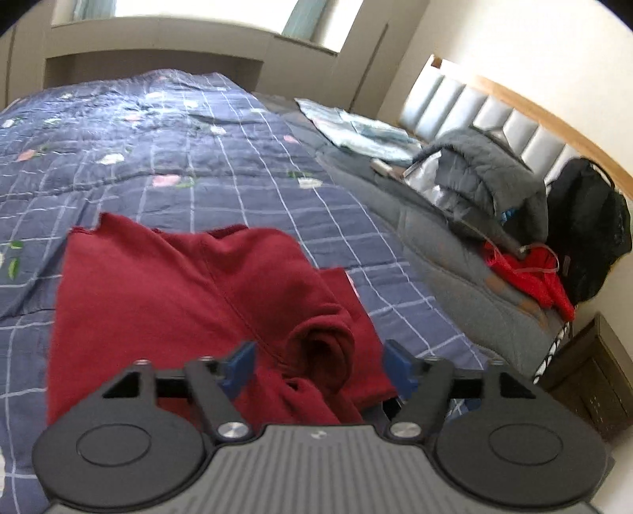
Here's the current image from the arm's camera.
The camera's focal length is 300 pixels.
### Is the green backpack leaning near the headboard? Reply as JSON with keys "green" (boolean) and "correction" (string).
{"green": false, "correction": "The backpack near the headboard is black, not green."}

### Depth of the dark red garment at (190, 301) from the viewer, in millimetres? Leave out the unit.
198

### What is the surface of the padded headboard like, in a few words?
Padded vertical panels

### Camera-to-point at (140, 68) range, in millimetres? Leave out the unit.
1150

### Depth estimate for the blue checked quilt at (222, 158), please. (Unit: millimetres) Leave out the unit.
469

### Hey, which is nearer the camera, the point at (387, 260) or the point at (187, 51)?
point at (387, 260)

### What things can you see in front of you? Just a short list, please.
Bed, quilt, garment, backpack, headboard, bedside cabinet, window

